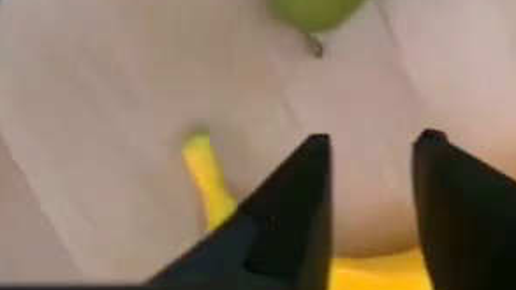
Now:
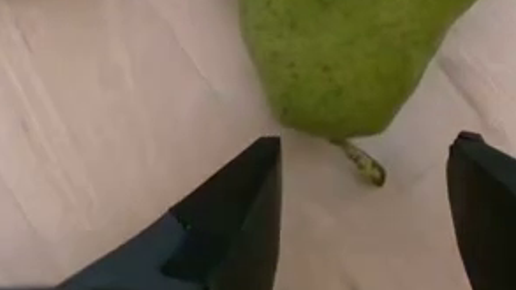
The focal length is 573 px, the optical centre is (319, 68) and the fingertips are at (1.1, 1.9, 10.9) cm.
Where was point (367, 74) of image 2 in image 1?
[331, 3]
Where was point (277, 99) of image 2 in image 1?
[276, 4]
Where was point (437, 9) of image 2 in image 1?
out of view
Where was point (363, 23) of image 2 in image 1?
out of view
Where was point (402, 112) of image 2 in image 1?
[344, 23]
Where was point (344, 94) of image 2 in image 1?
[316, 11]
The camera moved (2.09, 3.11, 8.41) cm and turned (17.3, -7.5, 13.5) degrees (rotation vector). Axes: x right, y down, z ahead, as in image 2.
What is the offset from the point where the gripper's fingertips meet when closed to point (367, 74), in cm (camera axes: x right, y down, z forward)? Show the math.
Same point in image 1: (331, 3)
Lens distortion: small
With the camera's turn undone = (331, 3) rotated by (-17.3, 7.5, -13.5) degrees = (412, 166)
Parallax in y = 166 − 74 = 92 px
Pixels from centre = 166 − 68 = 98 px
Depth = (focal length × move down − pixels from centre × move ahead) ÷ parallax = (573 × 3.11 − 98 × 8.41) ÷ 92 = (1782.03 − 824.18) ÷ 92 = 957.85 ÷ 92 = 10.4 cm
Right of the camera = (x − centre x) × depth ÷ focal length = (367 − 319) × 10.4 ÷ 573 = 0.9 cm
Down from the camera = (y − centre y) × depth ÷ focal length = (74 − 68) × 10.4 ÷ 573 = 0.1 cm
From the fingertips = (right, down, depth) − fingertips = (0.9, 0.1, 10.4) − (1.1, 1.9, 10.9) = (-0.2, -1.8, -0.5) cm
Between the fingers? no
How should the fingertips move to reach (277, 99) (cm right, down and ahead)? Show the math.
Same point in image 1: (276, 4)
Lens distortion: small
With the camera's turn undone = (276, 4) rotated by (-17.3, 7.5, -13.5) degrees = (358, 180)
Parallax in x = 358 − 277 = 81 px
Pixels from centre = 358 − 319 = 39 px
Depth = (focal length × move right − pixels from centre × move ahead) ÷ parallax = (573 × 2.09 − 39 × 8.41) ÷ 81 = (1197.57 − 327.99) ÷ 81 = 869.58 ÷ 81 = 10.7 cm
Right of the camera = (x − centre x) × depth ÷ focal length = (277 − 319) × 10.7 ÷ 573 = -0.8 cm
Down from the camera = (y − centre y) × depth ÷ focal length = (99 − 68) × 10.7 ÷ 573 = 0.6 cm
From the fingertips = (right, down, depth) − fingertips = (-0.8, 0.6, 10.7) − (1.1, 1.9, 10.9) = (-1.9, -1.3, -0.2) cm
Between the fingers? maybe
